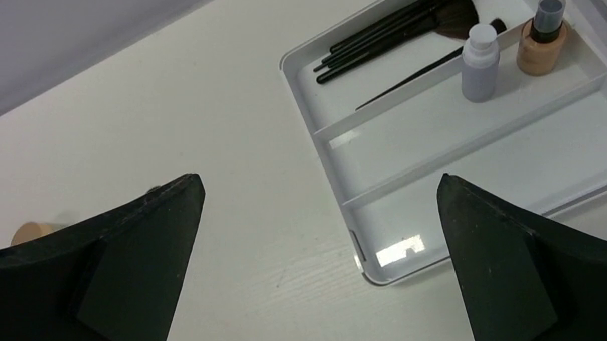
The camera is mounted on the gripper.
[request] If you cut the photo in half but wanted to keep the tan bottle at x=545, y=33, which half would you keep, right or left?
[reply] right
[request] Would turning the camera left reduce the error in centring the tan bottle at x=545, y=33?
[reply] no
